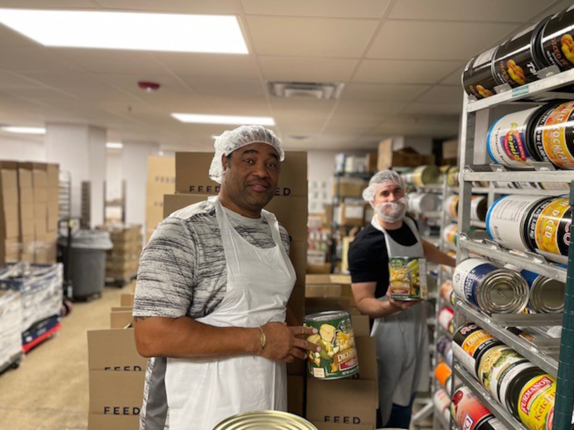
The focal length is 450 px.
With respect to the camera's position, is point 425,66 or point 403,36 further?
point 425,66

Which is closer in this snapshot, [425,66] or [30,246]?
[425,66]

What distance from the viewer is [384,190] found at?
2.42 meters

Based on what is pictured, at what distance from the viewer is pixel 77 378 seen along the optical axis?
3.80m

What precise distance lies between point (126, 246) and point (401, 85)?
5131 mm

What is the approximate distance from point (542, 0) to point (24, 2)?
8.09 ft

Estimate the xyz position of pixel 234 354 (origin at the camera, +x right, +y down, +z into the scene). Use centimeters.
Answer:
(-15, 40, 129)

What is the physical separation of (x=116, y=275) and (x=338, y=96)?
4753 mm

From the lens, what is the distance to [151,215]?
3219 millimetres

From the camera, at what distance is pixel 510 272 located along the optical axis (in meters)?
1.37

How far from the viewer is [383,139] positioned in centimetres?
776

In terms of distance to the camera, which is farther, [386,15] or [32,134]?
[32,134]

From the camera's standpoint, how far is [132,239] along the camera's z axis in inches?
291

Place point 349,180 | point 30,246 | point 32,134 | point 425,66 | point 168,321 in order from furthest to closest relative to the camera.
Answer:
point 32,134, point 349,180, point 30,246, point 425,66, point 168,321

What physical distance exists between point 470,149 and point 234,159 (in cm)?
84

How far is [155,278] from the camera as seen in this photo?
3.99 ft

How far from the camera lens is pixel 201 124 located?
22.5 ft

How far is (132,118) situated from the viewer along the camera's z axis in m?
6.42

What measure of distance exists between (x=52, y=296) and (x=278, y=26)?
376cm

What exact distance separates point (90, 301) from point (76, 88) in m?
3.14

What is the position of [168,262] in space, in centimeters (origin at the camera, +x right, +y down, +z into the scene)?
(-33, 13, 124)

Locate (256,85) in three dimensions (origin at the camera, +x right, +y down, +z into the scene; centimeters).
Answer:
(-26, -114, 394)

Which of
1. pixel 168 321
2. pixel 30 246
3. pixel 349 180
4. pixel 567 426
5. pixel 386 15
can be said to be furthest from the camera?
pixel 349 180
